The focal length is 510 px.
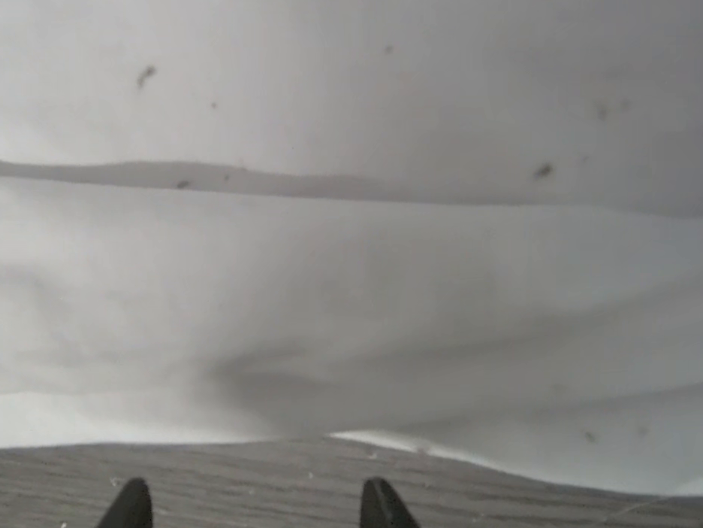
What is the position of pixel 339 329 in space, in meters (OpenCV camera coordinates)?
(-0.004, 0.014, 0.126)

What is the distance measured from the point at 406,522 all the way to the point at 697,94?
96 millimetres

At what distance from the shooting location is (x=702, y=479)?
0.468 ft

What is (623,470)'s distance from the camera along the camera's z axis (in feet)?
0.46

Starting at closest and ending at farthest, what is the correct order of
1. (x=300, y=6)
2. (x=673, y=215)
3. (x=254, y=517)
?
(x=300, y=6) → (x=673, y=215) → (x=254, y=517)

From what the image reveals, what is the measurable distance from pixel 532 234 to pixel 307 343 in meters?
0.06

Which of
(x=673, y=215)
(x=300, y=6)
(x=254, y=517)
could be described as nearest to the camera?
(x=300, y=6)

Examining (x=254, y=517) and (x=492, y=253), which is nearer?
(x=492, y=253)

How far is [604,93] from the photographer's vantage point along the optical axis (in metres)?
0.11

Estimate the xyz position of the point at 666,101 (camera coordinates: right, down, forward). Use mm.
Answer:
(62, -32, 112)

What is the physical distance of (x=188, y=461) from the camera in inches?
5.39

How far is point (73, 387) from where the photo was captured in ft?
0.41

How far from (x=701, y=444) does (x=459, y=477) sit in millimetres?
56

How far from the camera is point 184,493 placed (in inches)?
5.53

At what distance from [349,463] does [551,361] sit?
0.06 m

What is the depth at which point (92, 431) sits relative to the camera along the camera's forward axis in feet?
0.43

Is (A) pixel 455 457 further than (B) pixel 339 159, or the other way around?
(A) pixel 455 457

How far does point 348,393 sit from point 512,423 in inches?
1.58

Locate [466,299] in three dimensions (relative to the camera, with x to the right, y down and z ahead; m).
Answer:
(0.025, 0.007, 0.125)

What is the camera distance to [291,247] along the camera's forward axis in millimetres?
118

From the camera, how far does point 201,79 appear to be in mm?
101

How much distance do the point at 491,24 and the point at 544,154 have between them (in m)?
0.03

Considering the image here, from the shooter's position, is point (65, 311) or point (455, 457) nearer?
point (65, 311)
